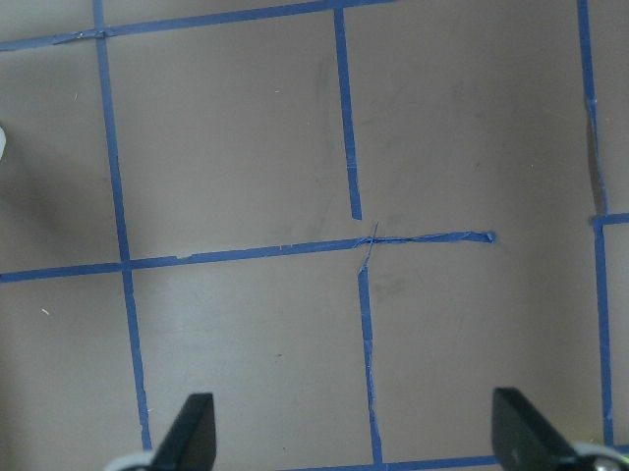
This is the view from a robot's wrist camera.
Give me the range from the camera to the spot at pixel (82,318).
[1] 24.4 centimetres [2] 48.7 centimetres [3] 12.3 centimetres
2
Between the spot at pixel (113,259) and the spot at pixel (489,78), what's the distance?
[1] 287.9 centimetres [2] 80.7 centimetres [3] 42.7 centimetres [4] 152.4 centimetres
3
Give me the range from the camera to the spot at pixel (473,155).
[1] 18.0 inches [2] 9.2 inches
1
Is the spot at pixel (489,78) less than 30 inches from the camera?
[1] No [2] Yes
2
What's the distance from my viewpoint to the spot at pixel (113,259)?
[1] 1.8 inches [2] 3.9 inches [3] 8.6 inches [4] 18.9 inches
4
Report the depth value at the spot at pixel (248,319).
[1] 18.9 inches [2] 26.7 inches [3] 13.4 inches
1
